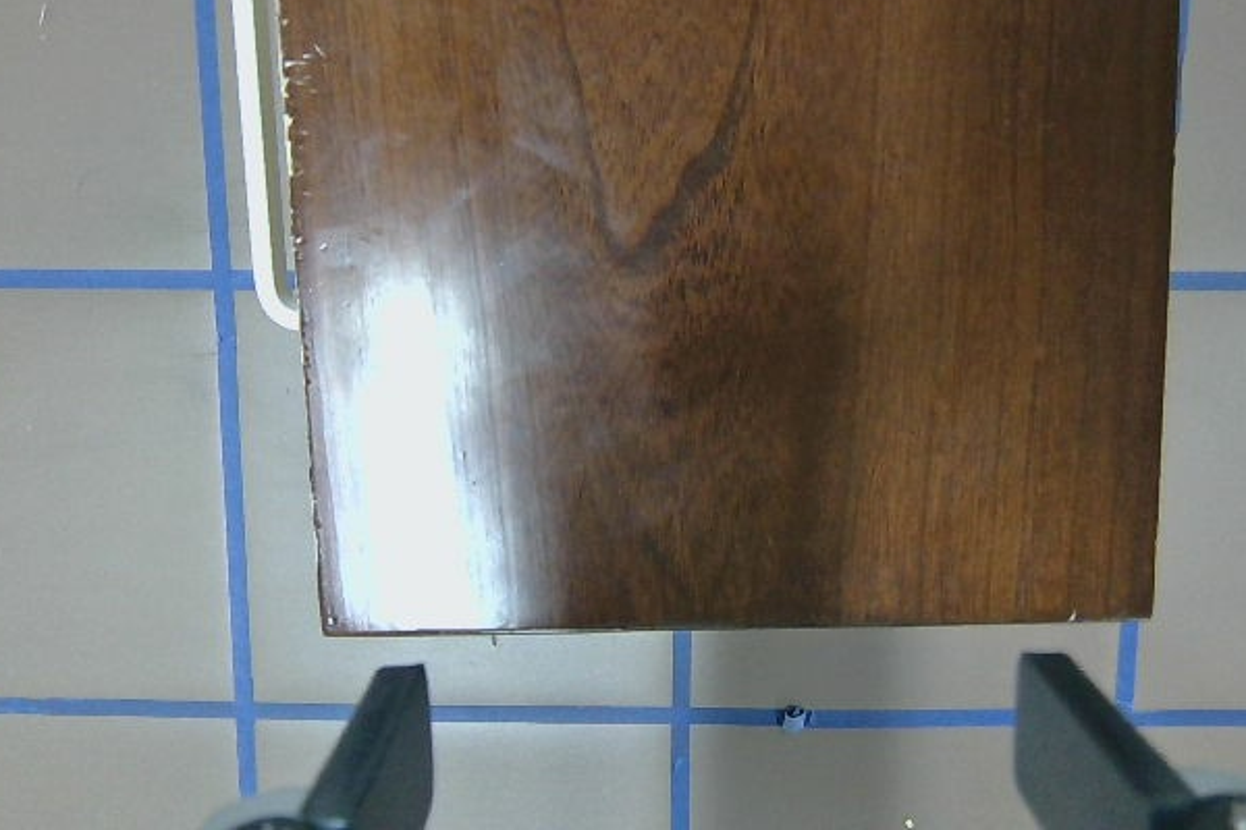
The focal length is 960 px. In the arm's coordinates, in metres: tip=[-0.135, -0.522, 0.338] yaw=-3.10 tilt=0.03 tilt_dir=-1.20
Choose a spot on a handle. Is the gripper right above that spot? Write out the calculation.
Handle: at (264, 129)
Going straight down, the gripper lands at: (689, 488)
Offset right in the image ≈ -0.144 m
Offset up in the image ≈ 0.117 m
Image right, in the arm's axes = (cos(yaw), sin(yaw)) = (cos(-3.10), sin(-3.10)) = (-0.999, -0.042)
Image up, in the arm's axes = (-sin(yaw), cos(yaw)) = (0.042, -0.999)
Move = offset right × image right + offset up × image up = -0.144 × (-0.999, -0.042) + 0.117 × (0.042, -0.999) = (0.149, -0.111) m
New position = tip + move = (-0.135, -0.522) + (0.149, -0.111) = (0.014, -0.633) m
Distance to move = √(0.149² + (-0.111)²) = 0.186 m
Lined up (within 0.02 m)? 0.186 ≥ 0.02, so no
